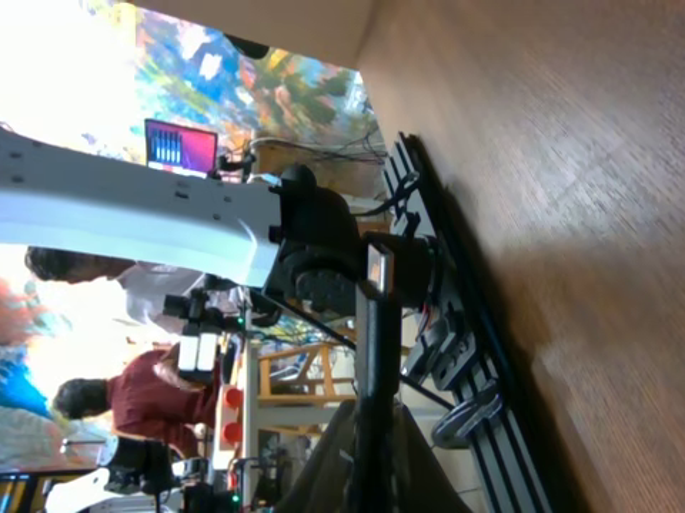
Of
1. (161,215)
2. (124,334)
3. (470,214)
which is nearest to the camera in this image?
(161,215)

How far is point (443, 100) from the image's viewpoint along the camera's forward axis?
47.2cm

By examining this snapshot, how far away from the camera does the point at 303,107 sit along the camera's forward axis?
242.5 centimetres

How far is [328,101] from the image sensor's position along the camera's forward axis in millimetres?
2412

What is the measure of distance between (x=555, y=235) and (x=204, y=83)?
230.9 cm

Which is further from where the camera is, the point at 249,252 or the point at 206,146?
the point at 206,146

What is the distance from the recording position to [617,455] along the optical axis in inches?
9.18

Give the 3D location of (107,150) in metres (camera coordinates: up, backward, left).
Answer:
(0.548, -2.482, 1.202)

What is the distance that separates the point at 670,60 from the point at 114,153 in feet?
8.78

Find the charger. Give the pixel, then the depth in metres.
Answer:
[377, 358], 0.086 metres

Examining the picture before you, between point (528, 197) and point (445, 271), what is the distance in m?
0.09

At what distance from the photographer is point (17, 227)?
11.51 inches

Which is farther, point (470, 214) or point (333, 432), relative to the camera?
point (470, 214)

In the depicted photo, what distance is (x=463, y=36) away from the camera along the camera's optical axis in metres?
0.45

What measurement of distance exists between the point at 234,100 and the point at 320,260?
2.24 meters

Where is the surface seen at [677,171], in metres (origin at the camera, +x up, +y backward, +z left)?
(0.043, -0.218, -0.168)

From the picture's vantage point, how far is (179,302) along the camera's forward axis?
1515 mm

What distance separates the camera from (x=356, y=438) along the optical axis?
0.247 ft
